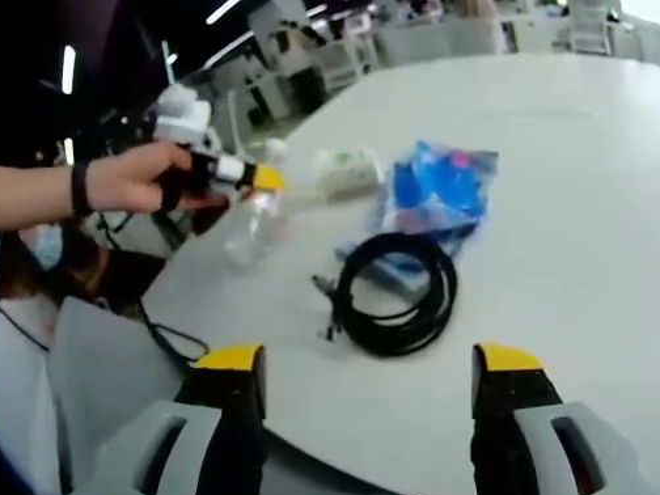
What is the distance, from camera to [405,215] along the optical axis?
0.845 ft

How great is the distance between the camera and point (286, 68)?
2972mm

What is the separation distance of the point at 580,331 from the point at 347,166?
0.323 m

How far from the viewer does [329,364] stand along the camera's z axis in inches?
8.90

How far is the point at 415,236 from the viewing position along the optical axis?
0.240m

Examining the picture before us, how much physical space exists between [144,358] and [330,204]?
36.5 centimetres

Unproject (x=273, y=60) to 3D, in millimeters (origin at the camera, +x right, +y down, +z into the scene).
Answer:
(-944, -2773, 3442)

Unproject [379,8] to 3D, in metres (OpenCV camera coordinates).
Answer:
(0.529, -3.003, 2.494)

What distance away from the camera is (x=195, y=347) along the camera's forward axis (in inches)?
11.94

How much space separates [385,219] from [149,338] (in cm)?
39.0

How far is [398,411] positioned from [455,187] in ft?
0.773

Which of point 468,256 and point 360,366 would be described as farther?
point 468,256

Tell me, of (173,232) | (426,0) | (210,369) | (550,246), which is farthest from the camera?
(426,0)

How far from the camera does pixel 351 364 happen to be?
0.716 ft

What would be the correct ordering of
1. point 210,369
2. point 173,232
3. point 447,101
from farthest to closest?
1. point 173,232
2. point 447,101
3. point 210,369

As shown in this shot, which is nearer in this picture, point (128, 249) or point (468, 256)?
point (468, 256)

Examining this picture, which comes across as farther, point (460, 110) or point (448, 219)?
point (460, 110)

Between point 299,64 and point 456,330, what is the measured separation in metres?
3.574

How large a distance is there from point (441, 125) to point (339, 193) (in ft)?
0.767

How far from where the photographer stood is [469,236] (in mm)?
243

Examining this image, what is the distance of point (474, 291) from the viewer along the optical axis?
214 millimetres

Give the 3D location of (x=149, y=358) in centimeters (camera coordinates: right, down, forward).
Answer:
(-26.7, 16.6, 32.1)

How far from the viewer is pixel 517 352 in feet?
0.262
